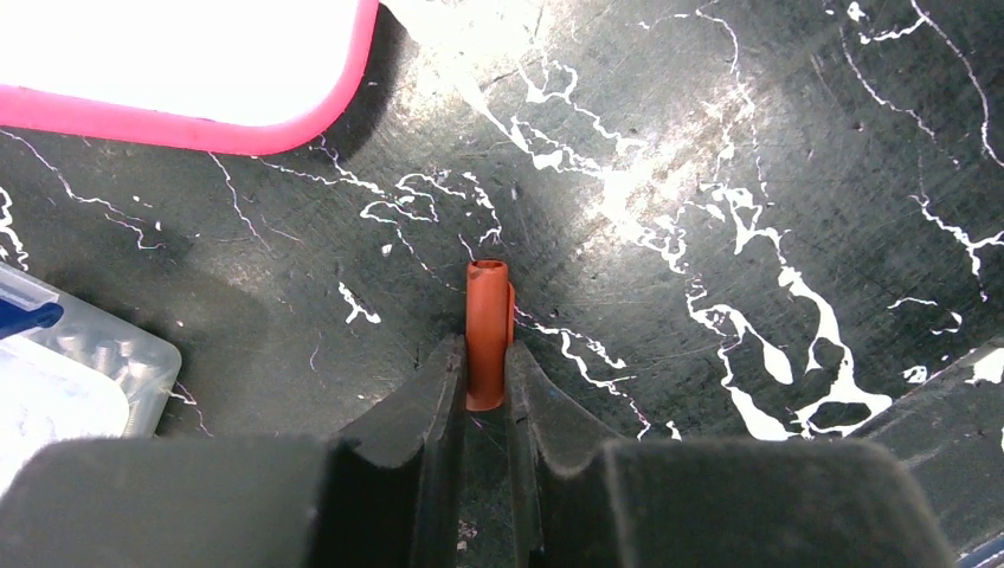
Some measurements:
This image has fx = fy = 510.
**Question:** Compute the real length of the orange marker cap at [488, 331].
**Answer:** 0.04 meters

**Question:** From the camera, how far is the orange marker cap at [488, 331]?
**Answer:** 0.14 meters

